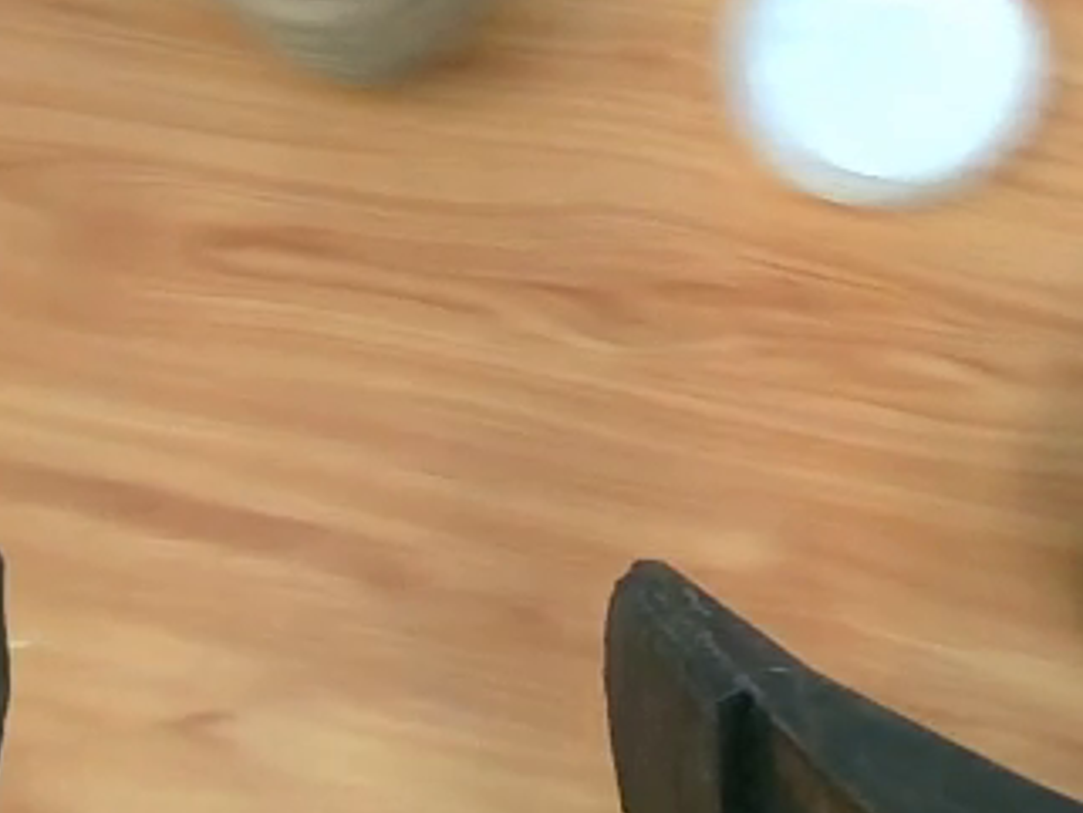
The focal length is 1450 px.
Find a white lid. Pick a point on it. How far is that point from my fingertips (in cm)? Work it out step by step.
Where the fingertips would meet: pixel (302, 575), depth ~ 14.9 cm
White lid: pixel (885, 45), depth ~ 44.3 cm
Forward = object depth - fingertip depth = 44.3 - 14.9 = 29.4 cm
Right of the fingertips ~ 16.7 cm
Down from the fingertips ~ -12.7 cm
Distance = sqrt(forward**2 + right**2 + down**2) = sqrt(29.4**2 + 16.7**2 + (-12.7)**2) = 36.1 cm
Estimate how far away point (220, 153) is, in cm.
51.2
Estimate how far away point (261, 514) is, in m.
0.474
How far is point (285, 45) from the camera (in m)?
0.450
